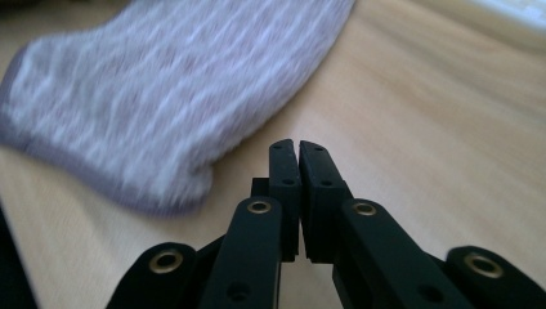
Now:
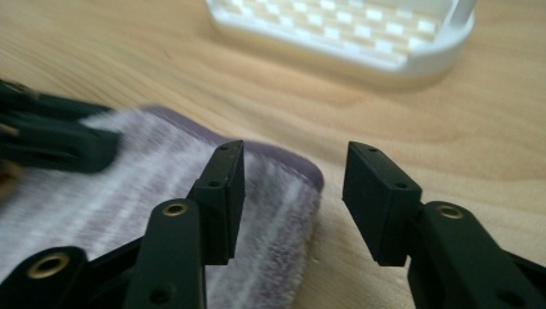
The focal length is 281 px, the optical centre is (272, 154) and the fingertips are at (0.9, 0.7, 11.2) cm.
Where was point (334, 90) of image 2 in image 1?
[473, 38]
